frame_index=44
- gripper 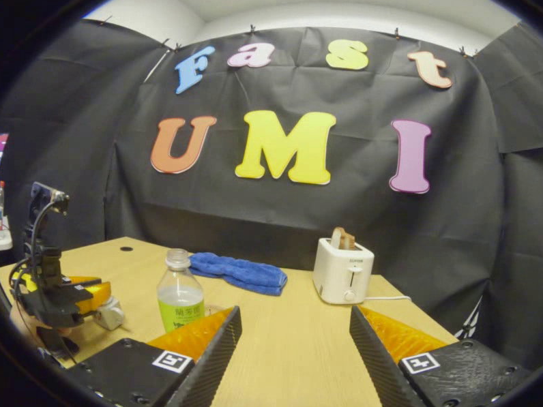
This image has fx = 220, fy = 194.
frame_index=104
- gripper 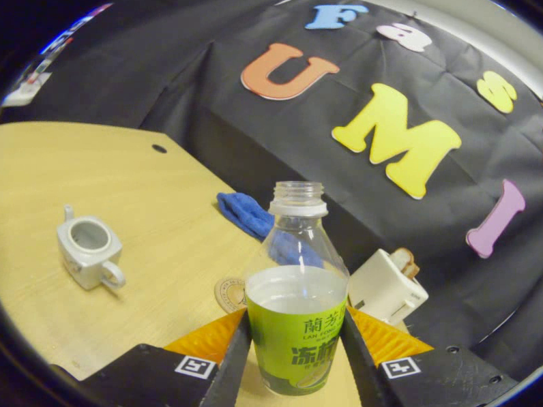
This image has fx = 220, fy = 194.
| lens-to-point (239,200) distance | 54.3 centimetres |
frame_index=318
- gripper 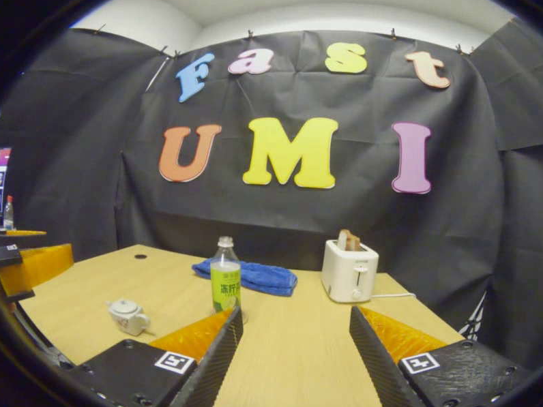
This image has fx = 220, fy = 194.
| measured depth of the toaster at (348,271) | 51.7 centimetres |
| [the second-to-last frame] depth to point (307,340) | 9.8 centimetres |
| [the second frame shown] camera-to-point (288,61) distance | 71.3 centimetres |
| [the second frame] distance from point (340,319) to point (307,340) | 2.5 centimetres |
